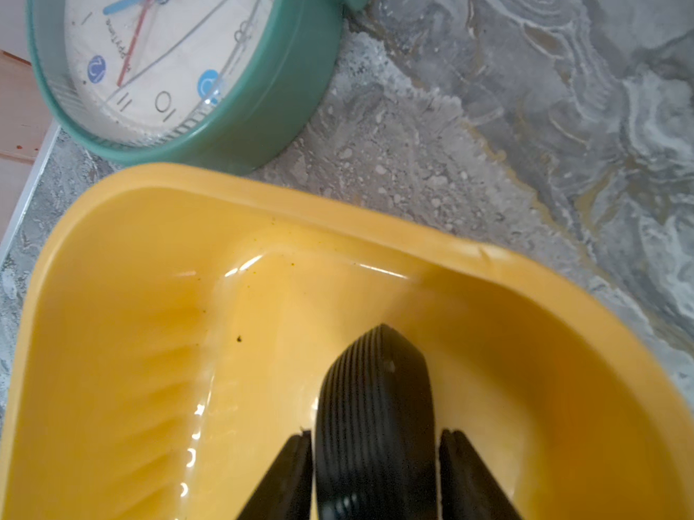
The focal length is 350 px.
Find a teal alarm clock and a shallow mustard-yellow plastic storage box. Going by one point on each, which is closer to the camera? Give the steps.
Teal alarm clock: pixel (186, 19), depth ~ 12.5 cm
Shallow mustard-yellow plastic storage box: pixel (207, 282), depth ~ 14.9 cm
Comparison: 12.5 < 14.9
Closer to the camera: teal alarm clock
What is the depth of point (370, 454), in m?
0.07
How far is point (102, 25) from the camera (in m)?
0.14
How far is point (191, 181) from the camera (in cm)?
8.6
